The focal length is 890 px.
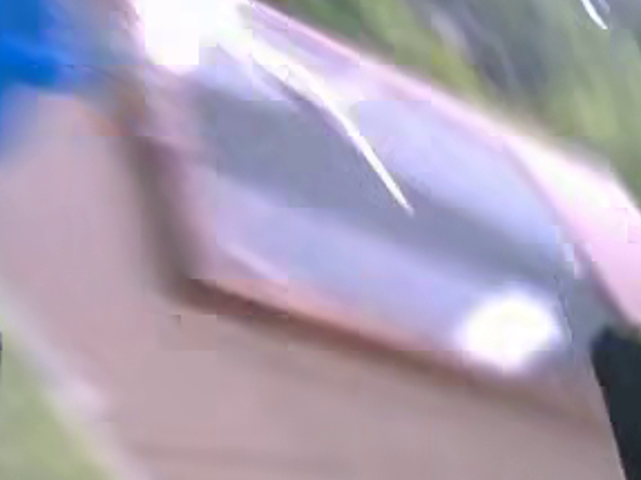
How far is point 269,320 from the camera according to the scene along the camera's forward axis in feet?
1.133

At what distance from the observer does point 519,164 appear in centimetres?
70.6

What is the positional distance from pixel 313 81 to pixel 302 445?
297 millimetres

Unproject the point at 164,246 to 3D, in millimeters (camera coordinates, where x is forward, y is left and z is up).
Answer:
(336, 60, -3)

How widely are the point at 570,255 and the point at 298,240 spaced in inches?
11.36

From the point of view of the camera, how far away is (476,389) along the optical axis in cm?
40.6

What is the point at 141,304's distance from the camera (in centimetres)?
30.5

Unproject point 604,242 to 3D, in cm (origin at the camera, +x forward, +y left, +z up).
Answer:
(68.3, -20.8, -0.3)

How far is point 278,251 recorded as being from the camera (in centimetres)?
37.1

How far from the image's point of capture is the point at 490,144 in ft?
2.282

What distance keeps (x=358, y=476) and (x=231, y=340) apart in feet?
0.221

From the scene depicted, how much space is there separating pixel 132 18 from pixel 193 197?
0.147 metres

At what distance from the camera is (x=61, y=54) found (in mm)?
303

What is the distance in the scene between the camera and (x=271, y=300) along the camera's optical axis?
350 millimetres

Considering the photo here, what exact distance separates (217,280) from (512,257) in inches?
10.13

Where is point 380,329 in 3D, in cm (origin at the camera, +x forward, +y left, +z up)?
(37.7, -2.5, -3.8)

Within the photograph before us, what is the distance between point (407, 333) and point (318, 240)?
58mm

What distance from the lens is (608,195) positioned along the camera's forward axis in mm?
789
